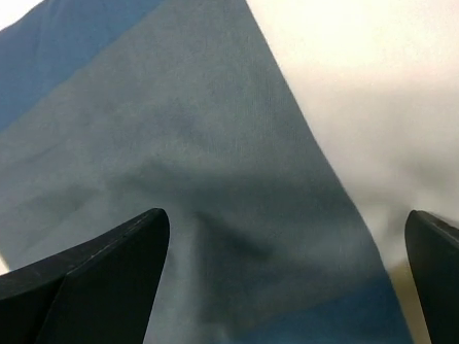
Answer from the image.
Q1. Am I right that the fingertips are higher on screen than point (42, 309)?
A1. yes

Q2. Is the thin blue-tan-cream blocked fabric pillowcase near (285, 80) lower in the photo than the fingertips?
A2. no

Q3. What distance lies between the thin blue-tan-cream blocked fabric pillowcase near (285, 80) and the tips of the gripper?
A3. 50 millimetres

